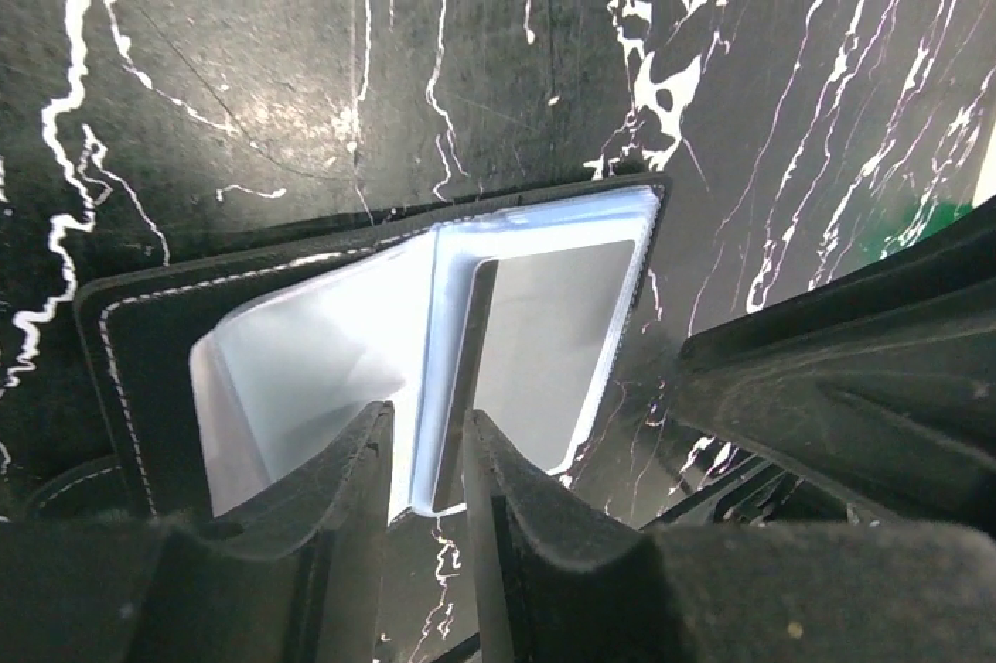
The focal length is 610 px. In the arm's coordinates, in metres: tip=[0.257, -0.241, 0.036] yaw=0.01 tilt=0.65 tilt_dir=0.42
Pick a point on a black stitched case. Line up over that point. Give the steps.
Black stitched case: pixel (147, 311)
Going straight down, the gripper lands at: (397, 390)
Gap right in the image ~ -0.051 m
Gap up in the image ~ 0.043 m
Image right, in the arm's axes = (cos(yaw), sin(yaw)) = (cos(0.01), sin(0.01)) = (1.000, 0.010)
Image up, in the arm's axes = (-sin(yaw), cos(yaw)) = (-0.010, 1.000)
Move = gap right * image right + gap up * image up = -0.051 * (1.000, 0.010) + 0.043 * (-0.010, 1.000) = (-0.051, 0.042) m
New position = tip + move = (0.257, -0.241) + (-0.051, 0.042) = (0.206, -0.199) m
Length of the move = sqrt((-0.051)**2 + 0.042**2) = 0.066 m
Lined up to begin with (within 0.02 m)? 0.066 >= 0.02, so no
